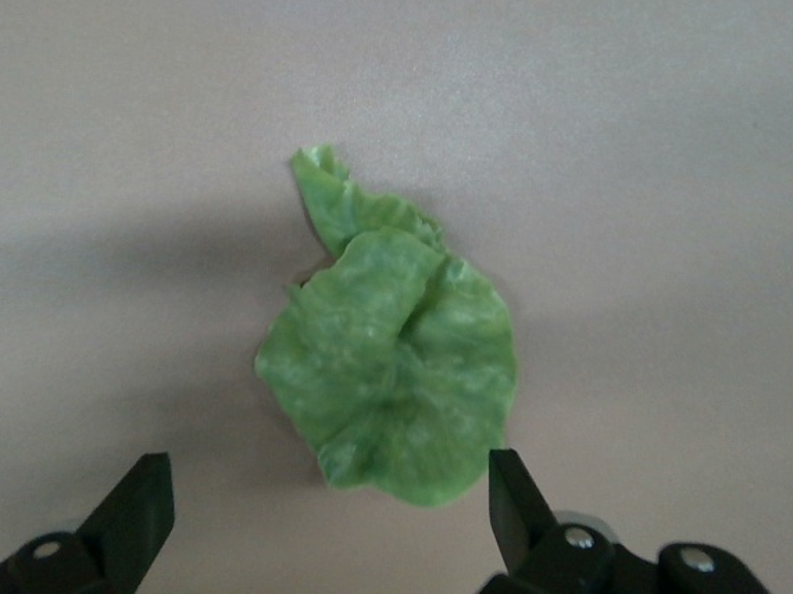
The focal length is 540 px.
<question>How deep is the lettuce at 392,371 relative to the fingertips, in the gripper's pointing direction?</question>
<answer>Approx. 4.1 centimeters</answer>
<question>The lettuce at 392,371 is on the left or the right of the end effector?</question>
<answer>Right</answer>
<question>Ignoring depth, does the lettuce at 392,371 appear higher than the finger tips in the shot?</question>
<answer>Yes</answer>
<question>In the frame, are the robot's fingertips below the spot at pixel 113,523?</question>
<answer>No</answer>
